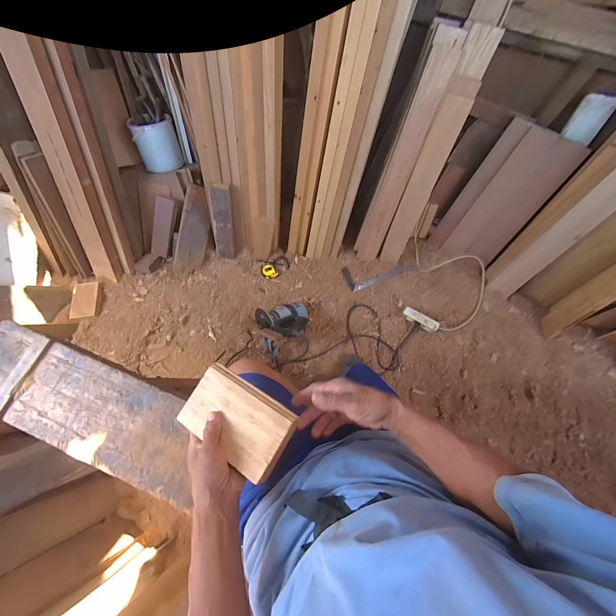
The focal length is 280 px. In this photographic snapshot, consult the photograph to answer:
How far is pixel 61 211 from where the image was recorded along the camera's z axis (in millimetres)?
1114

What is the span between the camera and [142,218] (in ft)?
4.217

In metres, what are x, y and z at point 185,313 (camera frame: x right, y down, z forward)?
(-0.553, 0.024, 1.281)

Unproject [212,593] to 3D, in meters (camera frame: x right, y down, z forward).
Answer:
(-0.111, 0.333, 0.330)

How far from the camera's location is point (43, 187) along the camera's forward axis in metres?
1.037

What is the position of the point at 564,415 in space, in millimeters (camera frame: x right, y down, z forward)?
(1094, 459, 1227)

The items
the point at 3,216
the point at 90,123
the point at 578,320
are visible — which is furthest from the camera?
the point at 578,320

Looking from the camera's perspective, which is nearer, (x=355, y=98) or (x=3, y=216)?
(x=355, y=98)

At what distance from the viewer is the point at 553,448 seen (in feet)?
4.014

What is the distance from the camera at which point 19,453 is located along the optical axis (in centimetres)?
78.7

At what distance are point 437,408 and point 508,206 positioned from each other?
904 mm

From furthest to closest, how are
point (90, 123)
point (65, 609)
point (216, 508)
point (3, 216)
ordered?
1. point (3, 216)
2. point (90, 123)
3. point (65, 609)
4. point (216, 508)

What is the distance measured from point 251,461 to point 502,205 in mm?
1387

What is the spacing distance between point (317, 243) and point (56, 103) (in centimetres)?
100.9

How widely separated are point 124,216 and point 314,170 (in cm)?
81.6

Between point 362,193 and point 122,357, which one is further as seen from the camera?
point 362,193

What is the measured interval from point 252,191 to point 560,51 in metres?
1.117

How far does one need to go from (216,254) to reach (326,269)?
0.544 metres

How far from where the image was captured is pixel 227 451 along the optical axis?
41.2 cm

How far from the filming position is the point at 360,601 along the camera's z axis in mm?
262

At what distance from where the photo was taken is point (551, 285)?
4.122 ft

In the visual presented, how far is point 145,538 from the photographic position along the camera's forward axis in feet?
2.958

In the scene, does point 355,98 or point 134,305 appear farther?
point 134,305
